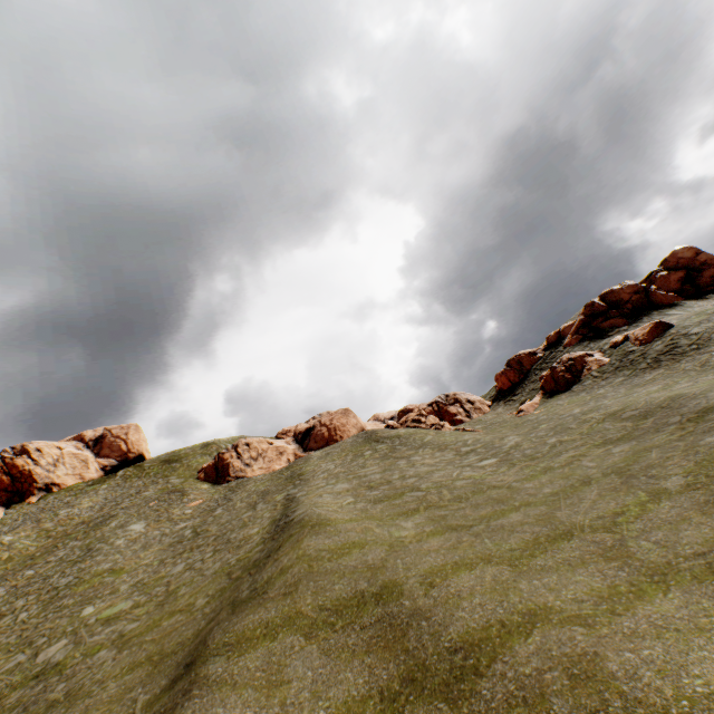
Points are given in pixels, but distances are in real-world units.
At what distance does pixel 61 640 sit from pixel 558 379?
4132 cm

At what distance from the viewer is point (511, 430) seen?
29.9 meters

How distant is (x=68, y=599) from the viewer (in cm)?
2270

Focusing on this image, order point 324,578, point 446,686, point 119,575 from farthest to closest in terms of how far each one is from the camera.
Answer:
point 119,575 > point 324,578 > point 446,686

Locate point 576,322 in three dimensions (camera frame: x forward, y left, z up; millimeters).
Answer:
(42719, -26232, 4072)

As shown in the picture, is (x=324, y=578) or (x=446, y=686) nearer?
(x=446, y=686)

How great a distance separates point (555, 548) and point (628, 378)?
23651 mm

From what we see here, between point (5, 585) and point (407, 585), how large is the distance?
35585 mm

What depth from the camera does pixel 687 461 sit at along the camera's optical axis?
12195mm

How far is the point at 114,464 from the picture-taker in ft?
219

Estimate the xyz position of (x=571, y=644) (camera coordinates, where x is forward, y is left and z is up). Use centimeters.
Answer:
(669, -403, -538)

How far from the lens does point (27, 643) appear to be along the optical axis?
1898cm

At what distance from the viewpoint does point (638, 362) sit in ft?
94.5

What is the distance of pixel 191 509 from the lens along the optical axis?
37969 millimetres

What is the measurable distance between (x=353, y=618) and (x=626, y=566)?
7.22 m

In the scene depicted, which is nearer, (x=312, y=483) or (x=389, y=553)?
(x=389, y=553)

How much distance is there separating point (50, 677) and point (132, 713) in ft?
28.3

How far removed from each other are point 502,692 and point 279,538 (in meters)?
13.9

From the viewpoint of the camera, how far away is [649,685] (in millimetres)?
5391

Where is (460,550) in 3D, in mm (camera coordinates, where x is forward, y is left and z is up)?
(11906, -3442, -6455)

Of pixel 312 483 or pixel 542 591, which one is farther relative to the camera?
pixel 312 483

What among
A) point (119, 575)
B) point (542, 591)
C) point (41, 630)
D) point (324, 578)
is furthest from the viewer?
point (119, 575)

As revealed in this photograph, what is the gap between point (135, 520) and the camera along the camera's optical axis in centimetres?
3600
